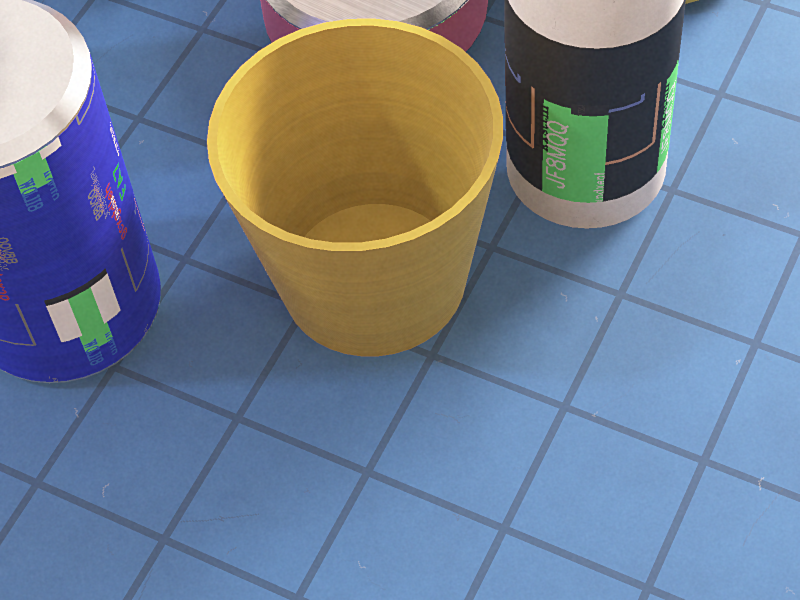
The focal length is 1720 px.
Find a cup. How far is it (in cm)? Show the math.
Position in the image: (360, 174)
Endpoints: (304, 332), (385, 20)
Apparent size = √((385 − 304)² + (332 − 20)²) = 322 px
Physical size ≈ 10.6 cm
Depth = focal length × physical size ÷ apparent size = 1720 × 10.6 ÷ 322 = 56.6 cm
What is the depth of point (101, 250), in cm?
52.6
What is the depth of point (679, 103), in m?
0.622
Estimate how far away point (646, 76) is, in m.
0.533
